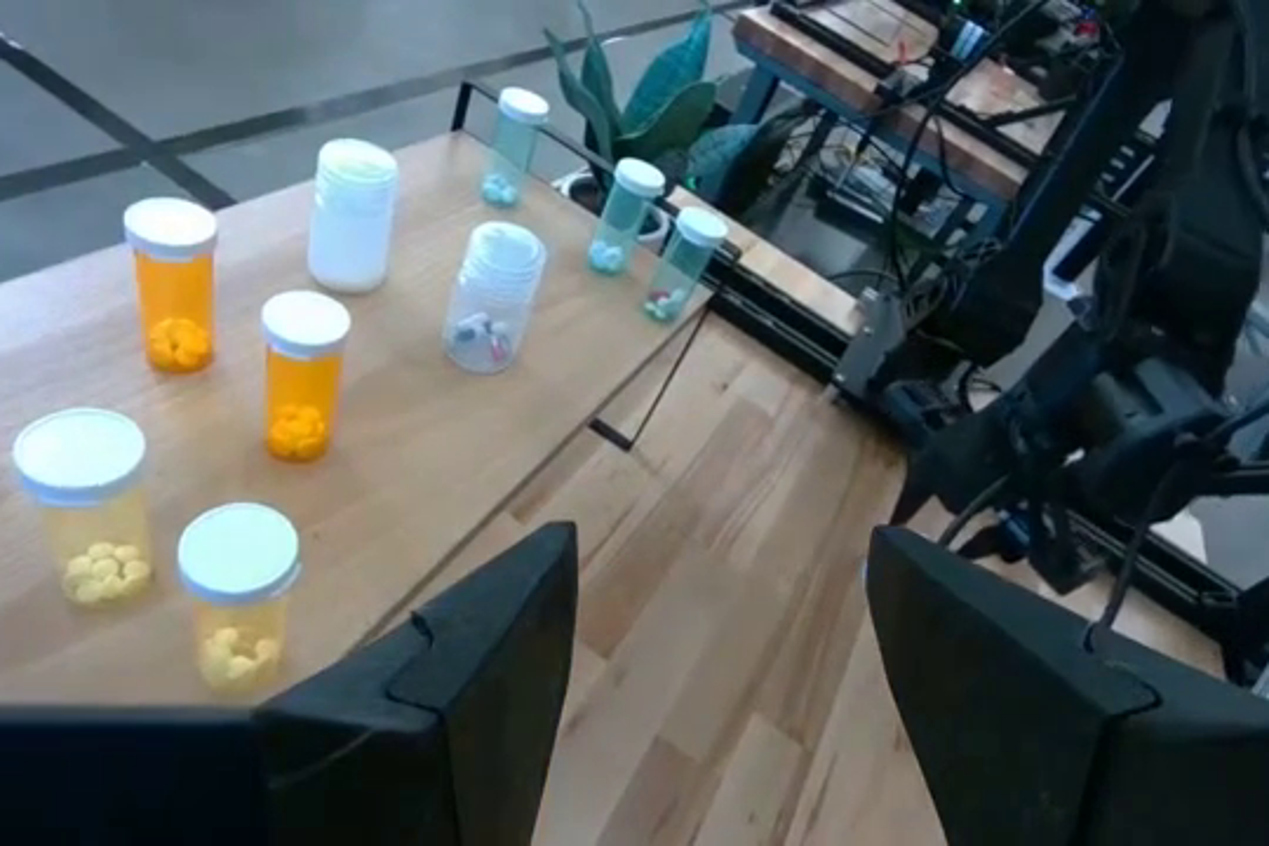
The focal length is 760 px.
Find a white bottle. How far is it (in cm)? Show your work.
Location: (351, 212)
Edge pixels: (343, 292), (362, 141)
Size in the image = sqrt((362 - 343)^2 + (292 - 141)^2) = 152 px
Actual size ≈ 6.7 cm
Distance = focal length * actual size / size in the image = 760 * 6.7 / 152 = 33.5 cm
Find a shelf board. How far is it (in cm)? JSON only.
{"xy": [419, 447], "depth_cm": 30.3}
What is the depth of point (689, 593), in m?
0.49
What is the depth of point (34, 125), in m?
1.79
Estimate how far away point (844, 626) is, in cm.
52.4
